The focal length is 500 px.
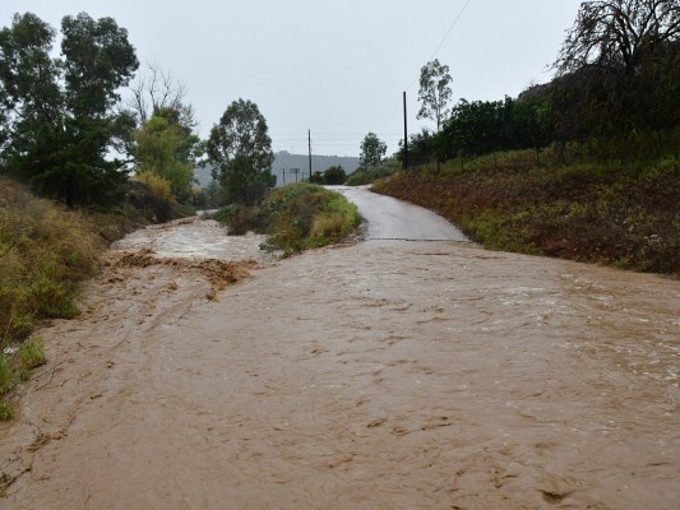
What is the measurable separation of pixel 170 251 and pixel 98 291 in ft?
22.9

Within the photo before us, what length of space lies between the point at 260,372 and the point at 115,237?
18.2 meters

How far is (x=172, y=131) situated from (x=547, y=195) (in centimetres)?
3315

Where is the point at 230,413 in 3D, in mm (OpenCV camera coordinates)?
(-1136, 1642, 5179)

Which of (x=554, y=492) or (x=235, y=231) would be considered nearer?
(x=554, y=492)

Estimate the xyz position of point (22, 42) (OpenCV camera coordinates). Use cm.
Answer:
(-2156, -1441, 3349)

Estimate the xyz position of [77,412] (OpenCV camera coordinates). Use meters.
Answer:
(-2.86, 1.71, 5.38)

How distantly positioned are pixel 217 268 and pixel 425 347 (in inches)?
353

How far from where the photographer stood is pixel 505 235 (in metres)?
15.5

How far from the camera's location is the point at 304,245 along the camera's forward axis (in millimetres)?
17966

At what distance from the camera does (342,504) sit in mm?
3630

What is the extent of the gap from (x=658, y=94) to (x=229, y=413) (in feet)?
59.2

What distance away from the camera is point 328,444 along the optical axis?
4.44 metres

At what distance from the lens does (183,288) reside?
11739mm

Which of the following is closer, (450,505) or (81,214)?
(450,505)

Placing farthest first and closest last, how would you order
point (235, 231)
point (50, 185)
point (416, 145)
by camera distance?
point (416, 145), point (235, 231), point (50, 185)

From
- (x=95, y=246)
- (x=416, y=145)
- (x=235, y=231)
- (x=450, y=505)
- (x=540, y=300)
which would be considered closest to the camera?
(x=450, y=505)

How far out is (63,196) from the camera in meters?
22.1

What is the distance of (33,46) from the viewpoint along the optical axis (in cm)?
3404

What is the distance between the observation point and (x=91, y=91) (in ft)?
124

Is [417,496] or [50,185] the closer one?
[417,496]

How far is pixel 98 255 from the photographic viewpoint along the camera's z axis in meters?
15.3

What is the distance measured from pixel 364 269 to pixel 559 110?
11703mm
